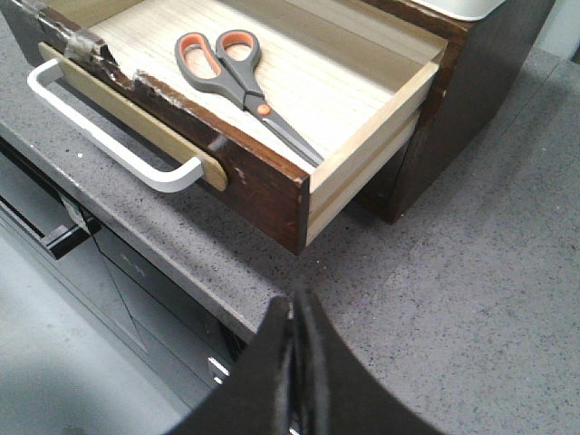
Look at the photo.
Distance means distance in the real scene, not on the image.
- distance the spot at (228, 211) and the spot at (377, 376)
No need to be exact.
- About 20 cm
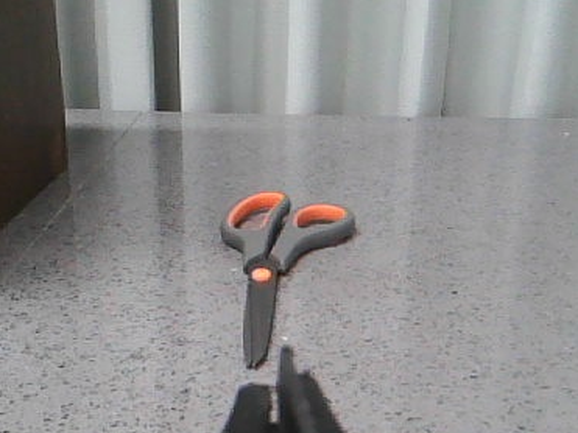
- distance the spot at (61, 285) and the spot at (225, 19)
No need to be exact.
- About 44 cm
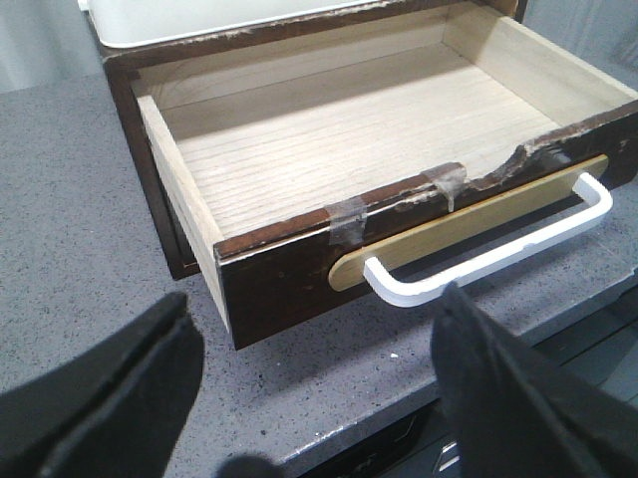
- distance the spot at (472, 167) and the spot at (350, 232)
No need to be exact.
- About 16 cm
